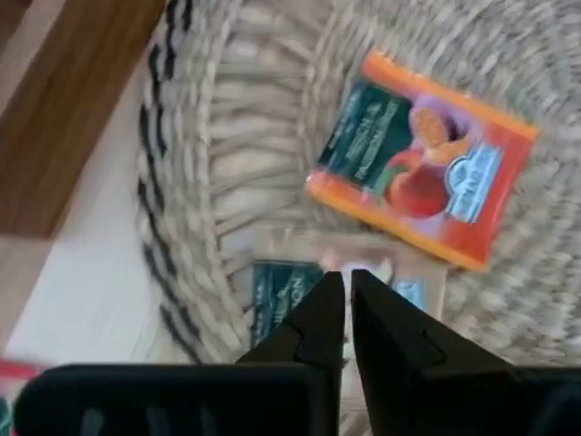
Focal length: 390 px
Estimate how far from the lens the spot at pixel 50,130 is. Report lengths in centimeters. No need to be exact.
Around 14 cm.
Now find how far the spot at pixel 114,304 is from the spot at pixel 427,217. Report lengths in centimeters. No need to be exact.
That's roughly 13 cm.
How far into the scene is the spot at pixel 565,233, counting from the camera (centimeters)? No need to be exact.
Estimated at 15 cm.
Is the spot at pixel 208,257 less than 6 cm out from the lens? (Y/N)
N
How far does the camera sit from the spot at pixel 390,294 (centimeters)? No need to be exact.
It's about 9 cm away.
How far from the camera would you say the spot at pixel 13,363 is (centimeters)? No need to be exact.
About 15 cm.
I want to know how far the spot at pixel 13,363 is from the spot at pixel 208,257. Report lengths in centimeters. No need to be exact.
It comes to 8 cm.
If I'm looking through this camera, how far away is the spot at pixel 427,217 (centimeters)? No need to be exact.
That's 15 cm.
